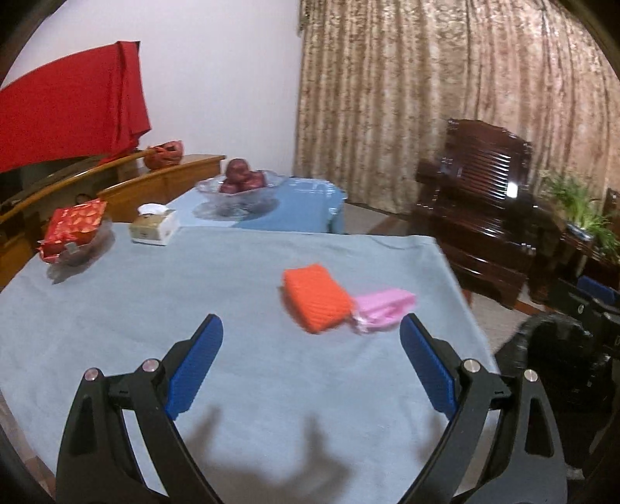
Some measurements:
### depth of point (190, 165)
Roughly 1.165 meters.

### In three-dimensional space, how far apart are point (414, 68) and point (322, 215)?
It comes to 1.856 meters.

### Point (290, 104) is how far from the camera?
It's 2.107 meters away.

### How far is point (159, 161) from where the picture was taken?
Point (159, 161) sits about 1.047 meters away.

